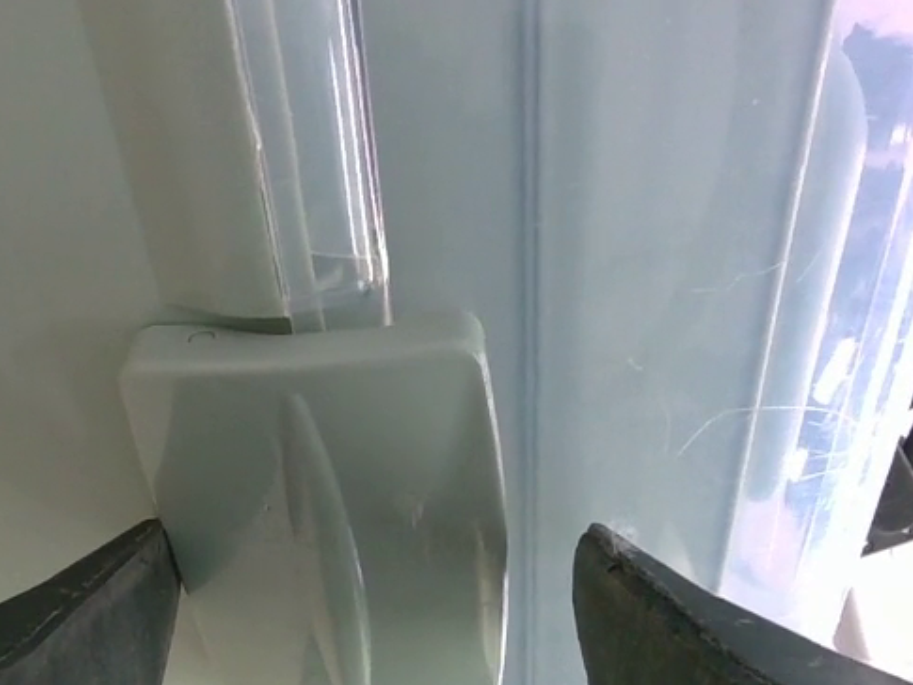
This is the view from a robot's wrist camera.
Q: Locate the green latch and estimate the distance from the camera (inches).
A: [332, 522], 5.2 inches
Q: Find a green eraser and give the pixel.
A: I'd need a view that shows the green eraser, and this one doesn't.
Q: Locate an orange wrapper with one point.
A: This photo doesn't show any orange wrapper.
